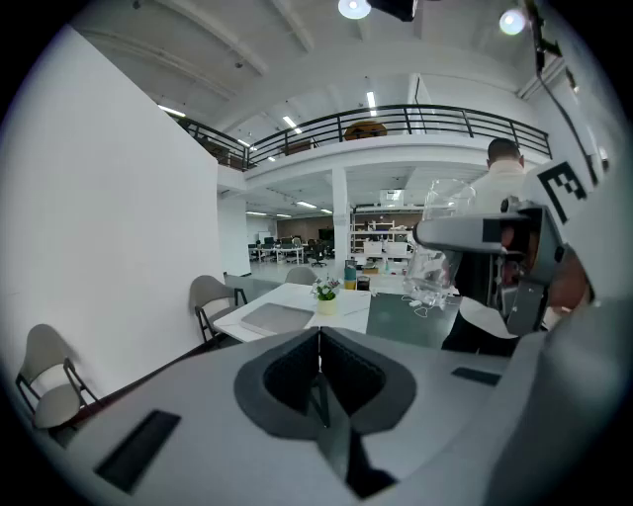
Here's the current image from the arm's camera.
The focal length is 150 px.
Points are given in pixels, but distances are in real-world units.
Euclidean the point at (196, 245)–the point at (254, 126) - 6.5 metres
the point at (229, 245) distance from the point at (301, 255) - 3.2 metres
depth order the point at (196, 245) vs the point at (301, 255) - farther - the point at (301, 255)
farther item, the point at (254, 126) vs the point at (278, 179) - the point at (254, 126)
the point at (395, 207) depth - 2.3 metres
farther one between the point at (286, 226) and the point at (229, 245) - the point at (286, 226)
distance from the point at (286, 226) to the point at (395, 207) - 5.1 metres
